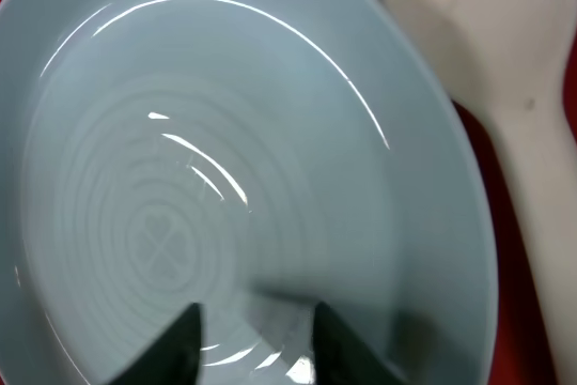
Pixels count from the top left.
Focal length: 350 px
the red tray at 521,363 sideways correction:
right: 6 cm
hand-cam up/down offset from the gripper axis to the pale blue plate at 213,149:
up: 4 cm
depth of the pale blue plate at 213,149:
11 cm
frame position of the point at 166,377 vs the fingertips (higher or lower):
lower
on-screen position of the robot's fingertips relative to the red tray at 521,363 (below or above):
above
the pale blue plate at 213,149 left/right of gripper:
left
